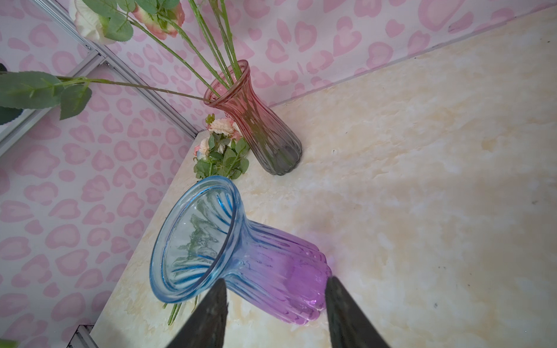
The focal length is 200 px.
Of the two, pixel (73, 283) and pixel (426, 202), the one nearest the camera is pixel (426, 202).
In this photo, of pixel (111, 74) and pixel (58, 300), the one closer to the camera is pixel (58, 300).
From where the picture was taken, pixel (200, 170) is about 61.9 cm away.
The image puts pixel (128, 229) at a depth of 71.2 cm.
